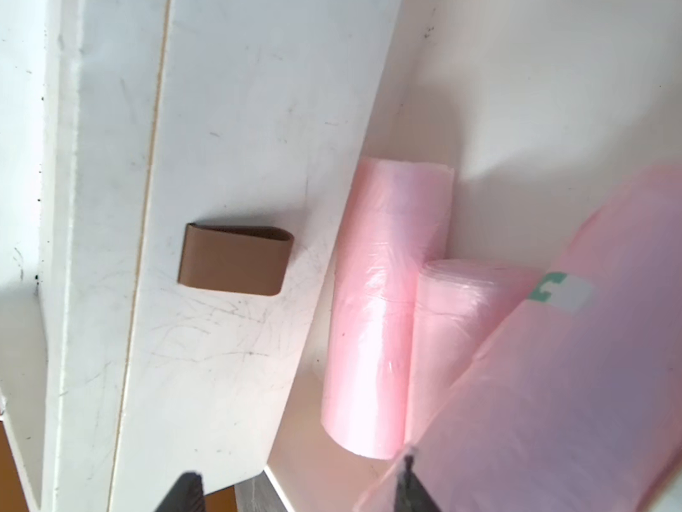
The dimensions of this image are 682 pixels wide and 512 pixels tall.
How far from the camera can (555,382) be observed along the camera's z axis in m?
0.109

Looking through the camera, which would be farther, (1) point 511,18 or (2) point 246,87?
(1) point 511,18

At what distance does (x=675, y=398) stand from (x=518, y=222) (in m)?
0.097

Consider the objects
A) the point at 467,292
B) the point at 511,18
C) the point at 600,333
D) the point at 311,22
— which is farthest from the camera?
the point at 511,18

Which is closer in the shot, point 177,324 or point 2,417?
point 177,324

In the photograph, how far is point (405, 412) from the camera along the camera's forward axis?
0.636 feet

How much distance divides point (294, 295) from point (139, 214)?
0.072 meters

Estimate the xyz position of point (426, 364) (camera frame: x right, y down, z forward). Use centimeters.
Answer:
(3.2, 3.9, 17.0)

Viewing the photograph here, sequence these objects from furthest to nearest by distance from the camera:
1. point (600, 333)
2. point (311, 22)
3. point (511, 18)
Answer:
point (511, 18) > point (311, 22) > point (600, 333)

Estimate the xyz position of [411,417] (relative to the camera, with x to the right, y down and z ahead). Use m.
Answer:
(0.028, 0.063, 0.182)

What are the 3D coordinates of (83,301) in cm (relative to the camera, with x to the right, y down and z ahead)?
(-7.7, 1.3, 12.0)

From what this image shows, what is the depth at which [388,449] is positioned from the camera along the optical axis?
198 millimetres

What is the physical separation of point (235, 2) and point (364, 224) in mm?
96

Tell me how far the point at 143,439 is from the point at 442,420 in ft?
0.375

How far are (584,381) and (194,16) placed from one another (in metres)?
0.129

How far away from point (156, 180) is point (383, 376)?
0.408 feet

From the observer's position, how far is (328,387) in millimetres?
216

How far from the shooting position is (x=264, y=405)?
19.3 centimetres

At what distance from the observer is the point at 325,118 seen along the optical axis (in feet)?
0.484

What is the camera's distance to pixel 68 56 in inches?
3.84

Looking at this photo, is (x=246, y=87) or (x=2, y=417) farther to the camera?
(x=2, y=417)

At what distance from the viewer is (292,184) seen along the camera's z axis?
15.0cm

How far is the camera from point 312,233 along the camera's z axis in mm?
166
